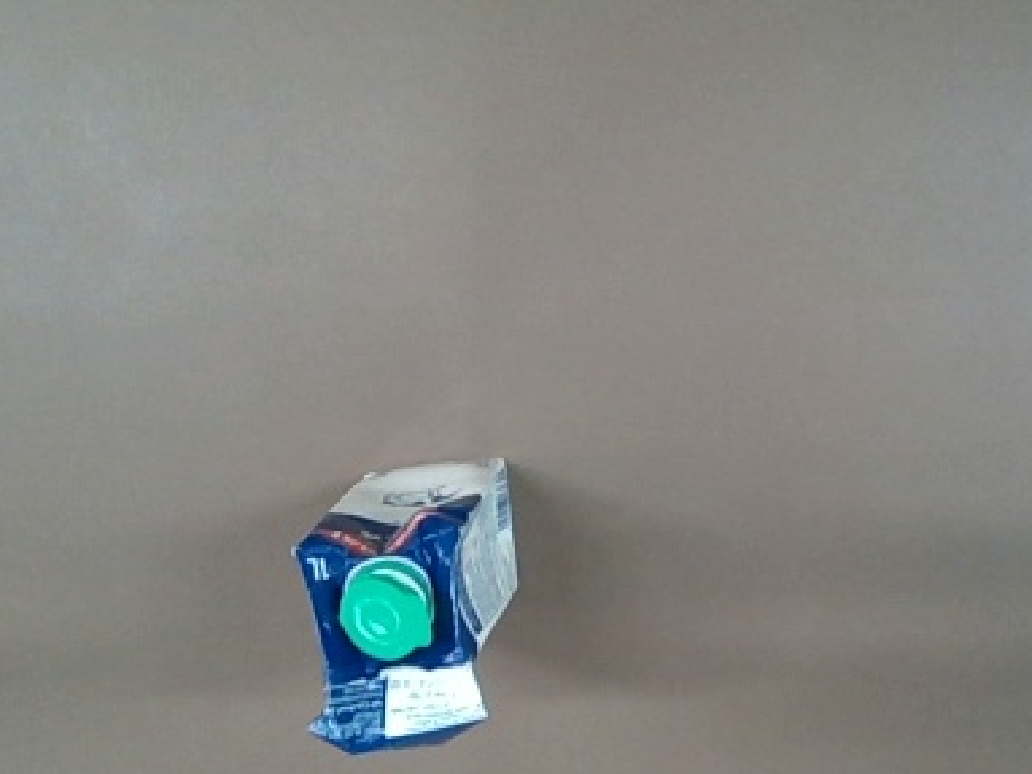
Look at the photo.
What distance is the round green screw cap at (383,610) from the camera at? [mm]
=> 368 mm
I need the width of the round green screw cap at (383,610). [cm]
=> 3 cm
